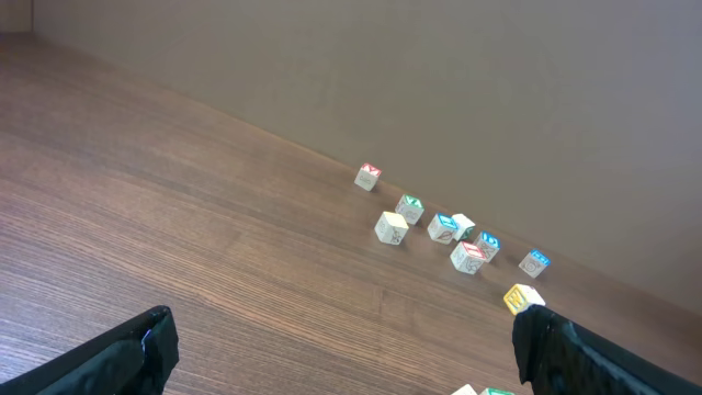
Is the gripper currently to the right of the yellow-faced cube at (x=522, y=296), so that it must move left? no
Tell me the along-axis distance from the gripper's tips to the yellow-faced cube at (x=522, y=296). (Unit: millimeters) Still 276 millimeters.
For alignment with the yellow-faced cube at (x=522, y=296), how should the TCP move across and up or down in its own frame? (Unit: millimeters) Go 216 millimeters right and 236 millimeters down.
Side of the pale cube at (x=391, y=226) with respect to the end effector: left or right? It's right for the pale cube at (x=391, y=226).
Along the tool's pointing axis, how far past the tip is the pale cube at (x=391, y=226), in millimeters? Approx. 325 millimeters.
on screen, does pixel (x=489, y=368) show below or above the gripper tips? Pixel (x=489, y=368) appears below the gripper tips in the picture.
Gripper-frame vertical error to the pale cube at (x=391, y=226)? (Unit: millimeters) You'd move 162 millimeters down.
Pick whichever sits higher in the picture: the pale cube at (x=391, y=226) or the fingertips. The pale cube at (x=391, y=226) is higher in the picture.
